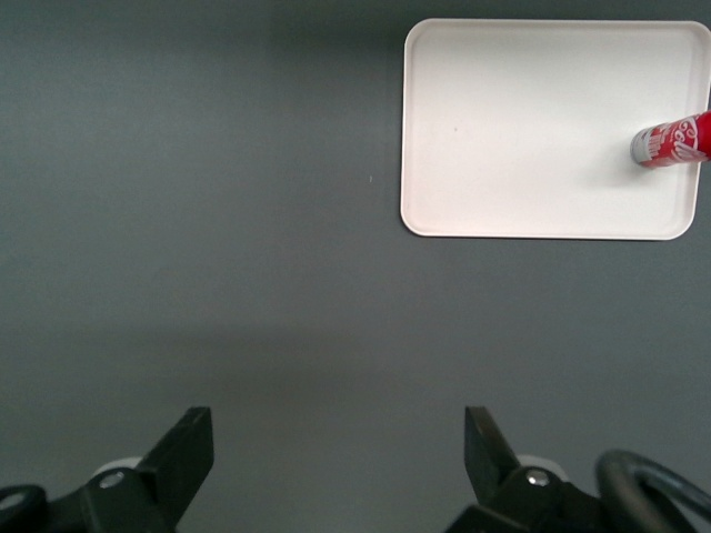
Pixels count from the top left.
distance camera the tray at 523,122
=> 21.5 inches
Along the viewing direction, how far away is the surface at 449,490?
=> 24.2 inches
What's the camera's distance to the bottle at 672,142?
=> 18.8 inches
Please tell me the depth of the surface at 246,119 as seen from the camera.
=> 21.6 inches
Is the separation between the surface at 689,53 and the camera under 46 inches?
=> yep
